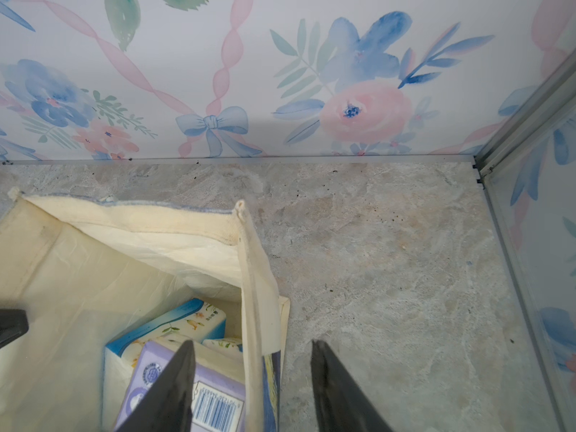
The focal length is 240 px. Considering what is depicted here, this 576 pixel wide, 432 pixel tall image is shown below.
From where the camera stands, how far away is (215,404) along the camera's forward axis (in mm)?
171

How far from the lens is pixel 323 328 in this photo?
370mm

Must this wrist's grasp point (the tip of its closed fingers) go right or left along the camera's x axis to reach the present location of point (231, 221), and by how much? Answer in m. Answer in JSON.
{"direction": "left", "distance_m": 0.019}

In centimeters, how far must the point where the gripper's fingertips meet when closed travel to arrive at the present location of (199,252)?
8.6

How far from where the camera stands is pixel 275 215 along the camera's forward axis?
0.454 m

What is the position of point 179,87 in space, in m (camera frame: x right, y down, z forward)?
(-0.184, -0.202, 0.388)

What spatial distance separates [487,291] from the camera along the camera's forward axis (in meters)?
0.391

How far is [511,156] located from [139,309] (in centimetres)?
60.0

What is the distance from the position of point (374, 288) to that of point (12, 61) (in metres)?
0.683

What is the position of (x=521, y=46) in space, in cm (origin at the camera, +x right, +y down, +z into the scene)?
(28.9, -19.9, 34.4)

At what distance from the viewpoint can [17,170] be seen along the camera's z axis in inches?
20.39

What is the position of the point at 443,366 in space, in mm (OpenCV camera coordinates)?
(204, 188, 351)

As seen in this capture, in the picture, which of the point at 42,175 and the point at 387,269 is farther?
the point at 42,175

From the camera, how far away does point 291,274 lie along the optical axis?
1.330ft

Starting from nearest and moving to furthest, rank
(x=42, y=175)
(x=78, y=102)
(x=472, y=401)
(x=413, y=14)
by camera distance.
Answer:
(x=413, y=14) < (x=472, y=401) < (x=78, y=102) < (x=42, y=175)

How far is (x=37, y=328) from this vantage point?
150mm

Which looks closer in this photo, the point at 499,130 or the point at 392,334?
the point at 392,334

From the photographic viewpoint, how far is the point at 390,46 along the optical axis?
34.0 cm

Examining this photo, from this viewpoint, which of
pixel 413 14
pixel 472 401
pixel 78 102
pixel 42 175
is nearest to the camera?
pixel 413 14

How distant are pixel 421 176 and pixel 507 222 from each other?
0.151 meters

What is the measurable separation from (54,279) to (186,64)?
1.085 ft

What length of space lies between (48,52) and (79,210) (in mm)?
387

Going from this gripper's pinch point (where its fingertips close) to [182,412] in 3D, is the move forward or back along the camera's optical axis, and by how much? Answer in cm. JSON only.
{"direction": "back", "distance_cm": 2.2}

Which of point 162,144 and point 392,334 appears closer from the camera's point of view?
point 392,334

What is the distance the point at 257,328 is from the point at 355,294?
31.8cm

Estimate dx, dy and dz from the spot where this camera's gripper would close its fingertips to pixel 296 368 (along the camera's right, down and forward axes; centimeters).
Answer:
(2.1, 15.2, 25.3)

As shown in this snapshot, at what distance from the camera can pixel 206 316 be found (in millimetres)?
270
